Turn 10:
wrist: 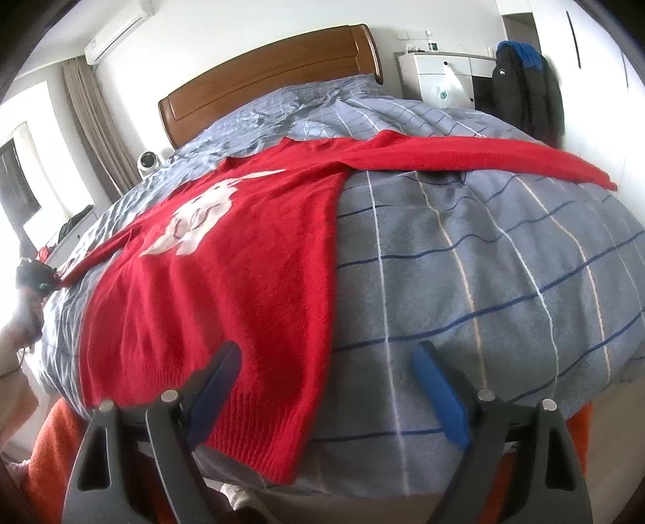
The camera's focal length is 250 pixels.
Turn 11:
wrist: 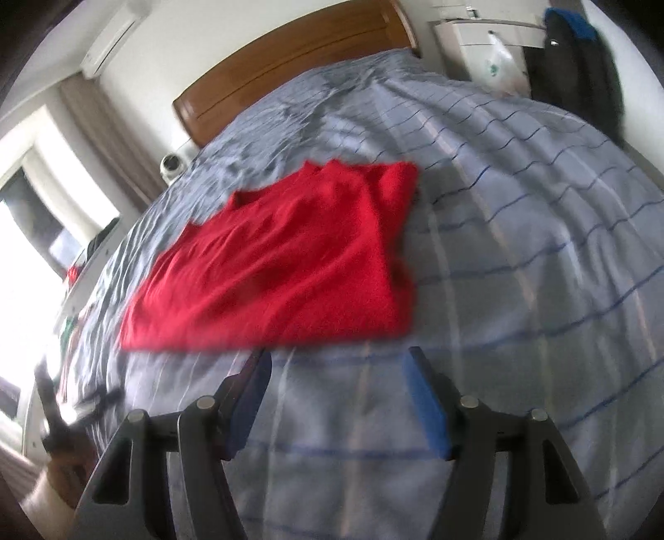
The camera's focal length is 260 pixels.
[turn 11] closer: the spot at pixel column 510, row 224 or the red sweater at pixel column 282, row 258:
the spot at pixel column 510, row 224
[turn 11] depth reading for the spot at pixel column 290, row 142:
19 inches
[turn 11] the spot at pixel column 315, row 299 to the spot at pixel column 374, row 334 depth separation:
1 inch
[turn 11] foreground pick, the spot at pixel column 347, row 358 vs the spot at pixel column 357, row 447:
the spot at pixel column 357, row 447
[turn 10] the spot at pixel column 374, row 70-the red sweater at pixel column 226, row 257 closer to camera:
the red sweater at pixel column 226, row 257
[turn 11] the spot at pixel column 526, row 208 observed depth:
6 inches
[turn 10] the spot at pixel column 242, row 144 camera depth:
26 inches
